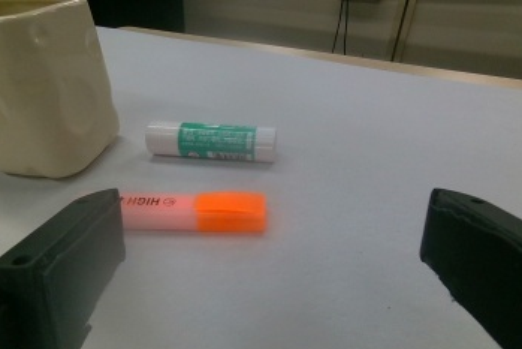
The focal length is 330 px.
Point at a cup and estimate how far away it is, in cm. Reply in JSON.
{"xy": [21, 83], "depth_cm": 18.1}
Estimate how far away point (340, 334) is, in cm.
14.0
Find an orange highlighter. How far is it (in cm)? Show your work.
Location: (195, 210)
Edge pixels: (193, 195), (193, 231)
Size in pixels = 231 - 195 = 36 px
Real size ~ 2.1 cm
Depth = focal length * real size / size in pixels = 330 * 2.1 / 36 = 19.2 cm
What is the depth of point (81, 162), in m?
0.23
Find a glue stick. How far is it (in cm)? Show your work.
Location: (211, 140)
Edge pixels: (145, 137), (276, 145)
Size in pixels = sqrt((276 - 145)**2 + (145 - 137)**2) = 131 px
Real size ~ 9.7 cm
Depth = focal length * real size / size in pixels = 330 * 9.7 / 131 = 24.4 cm
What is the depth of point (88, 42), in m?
0.21
